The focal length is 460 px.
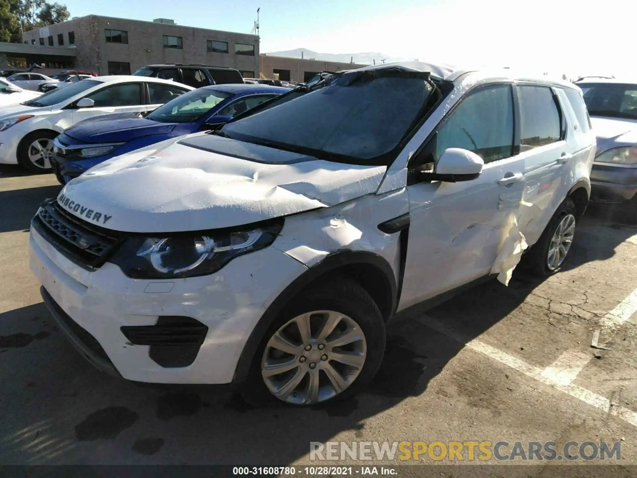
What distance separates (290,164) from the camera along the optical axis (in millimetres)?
2488

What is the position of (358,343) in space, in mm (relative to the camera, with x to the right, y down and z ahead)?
(214, 554, 2455)

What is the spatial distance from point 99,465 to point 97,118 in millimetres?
5510

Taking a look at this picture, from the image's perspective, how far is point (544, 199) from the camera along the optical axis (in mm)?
3662

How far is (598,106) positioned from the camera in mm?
7336

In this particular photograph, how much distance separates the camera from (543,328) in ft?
11.6

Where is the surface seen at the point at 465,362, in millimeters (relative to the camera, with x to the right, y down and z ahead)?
(965, 809, 3031)

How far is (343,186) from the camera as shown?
7.49ft

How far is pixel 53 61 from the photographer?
48.3m

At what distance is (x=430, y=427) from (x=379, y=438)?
296 mm

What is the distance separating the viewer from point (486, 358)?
309 centimetres

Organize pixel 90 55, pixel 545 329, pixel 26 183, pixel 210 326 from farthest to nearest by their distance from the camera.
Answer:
pixel 90 55, pixel 26 183, pixel 545 329, pixel 210 326

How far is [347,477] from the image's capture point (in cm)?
213

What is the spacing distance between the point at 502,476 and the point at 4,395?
2588 mm

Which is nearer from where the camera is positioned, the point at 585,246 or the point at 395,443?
the point at 395,443

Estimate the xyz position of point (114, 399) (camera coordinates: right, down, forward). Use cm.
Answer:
(-110, 87, 250)

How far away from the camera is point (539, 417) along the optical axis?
2.56 metres

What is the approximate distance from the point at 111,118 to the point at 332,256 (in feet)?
17.7

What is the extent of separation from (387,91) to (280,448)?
7.20ft

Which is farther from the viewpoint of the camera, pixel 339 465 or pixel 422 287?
pixel 422 287

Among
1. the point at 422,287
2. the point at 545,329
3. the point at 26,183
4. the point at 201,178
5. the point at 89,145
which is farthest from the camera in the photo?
the point at 26,183

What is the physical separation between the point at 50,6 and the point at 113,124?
90182 millimetres

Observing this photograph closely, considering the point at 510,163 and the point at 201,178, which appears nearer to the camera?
the point at 201,178
